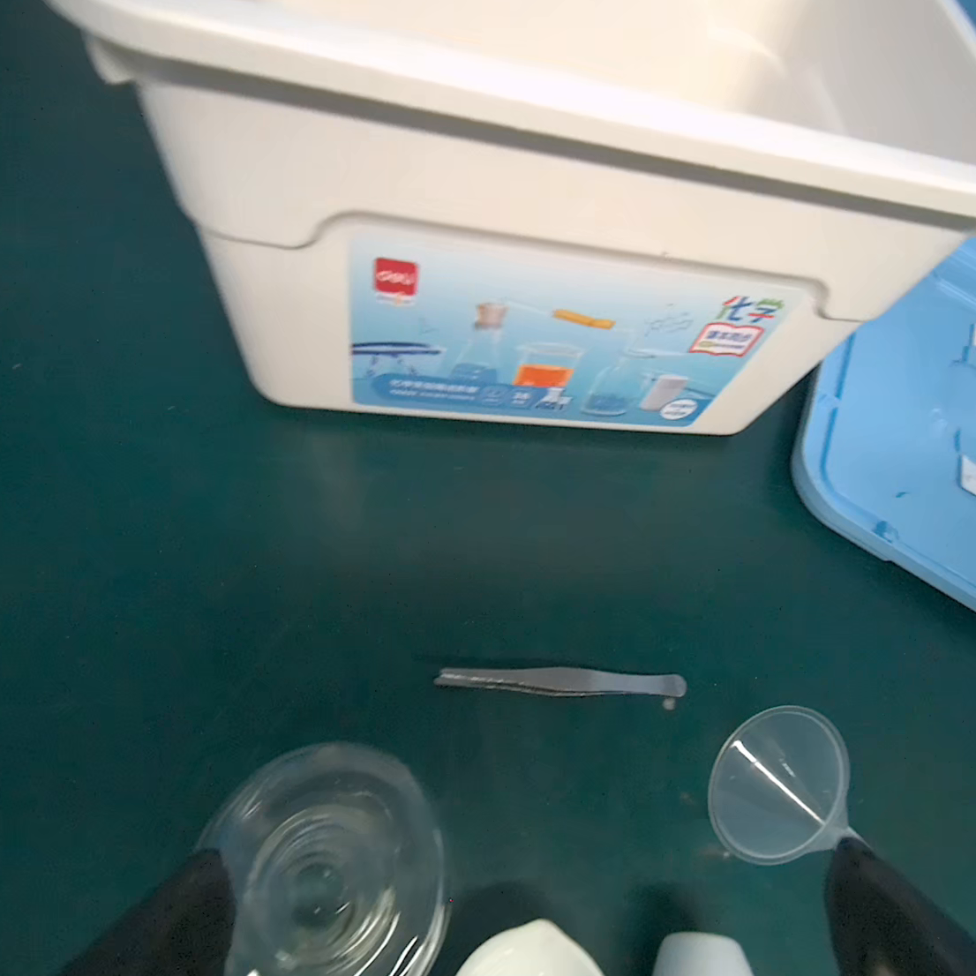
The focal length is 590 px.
To put the printed label @ column 529, row 331 where the pale blue plastic lid @ column 971, row 460 is, should it go right or left in the photo? Answer: right
which direction in depth does the pale blue plastic lid @ column 971, row 460 travel to get to the printed label @ column 529, row 331: farther from the camera or closer to it? Answer: closer
